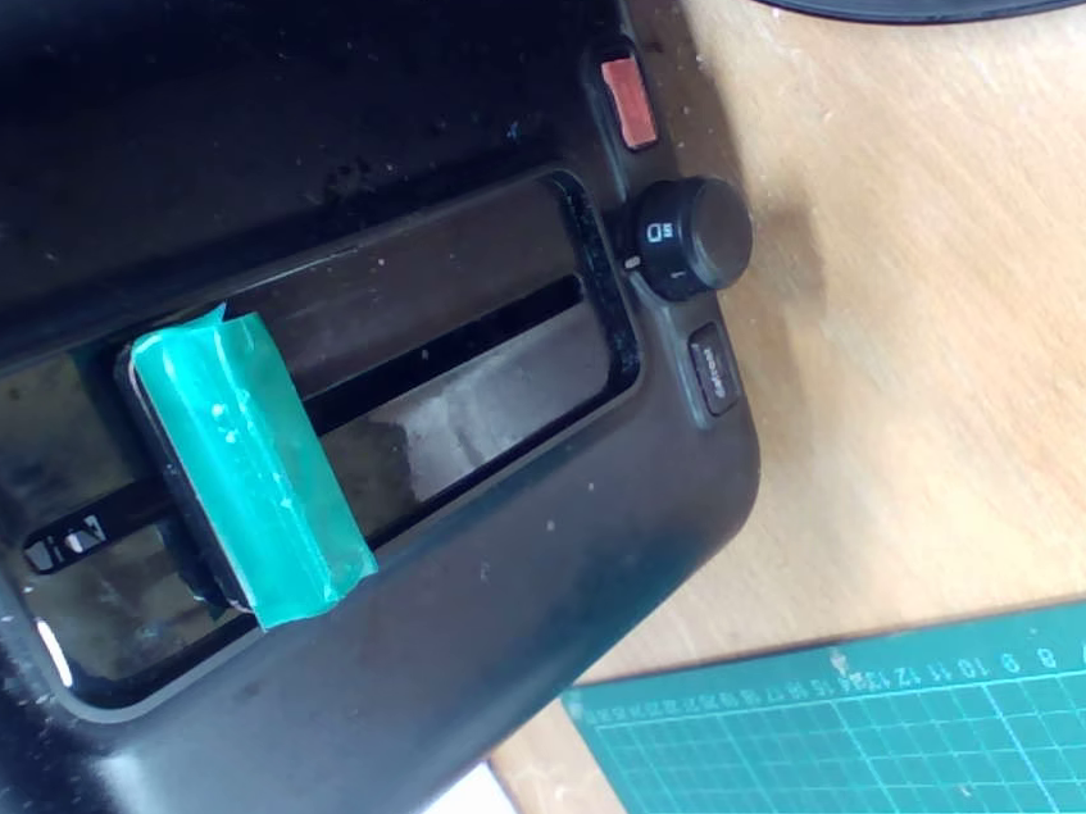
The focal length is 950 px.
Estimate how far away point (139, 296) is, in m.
0.179
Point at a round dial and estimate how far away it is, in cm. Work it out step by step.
Position in the image: (691, 239)
Edges: (631, 246), (752, 231)
Size in pixels = √((752 − 631)² + (246 − 231)²) = 122 px
True size ≈ 3.7 cm
Depth = focal length × true size ÷ size in pixels = 950 × 3.7 ÷ 122 = 28.8 cm
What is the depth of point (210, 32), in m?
0.191
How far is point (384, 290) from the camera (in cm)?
21.6
